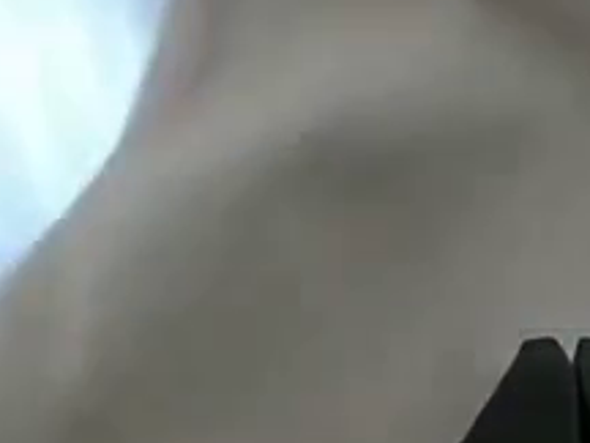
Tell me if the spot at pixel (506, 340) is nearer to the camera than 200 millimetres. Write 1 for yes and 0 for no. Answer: 1
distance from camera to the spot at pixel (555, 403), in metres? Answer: 0.081 metres
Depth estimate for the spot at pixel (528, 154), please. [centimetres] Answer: 15.1 centimetres
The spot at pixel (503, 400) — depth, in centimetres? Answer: 8.3 centimetres
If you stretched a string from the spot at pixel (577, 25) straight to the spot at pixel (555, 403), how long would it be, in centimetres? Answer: 9.3 centimetres
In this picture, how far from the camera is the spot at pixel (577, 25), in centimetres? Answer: 15.2 centimetres
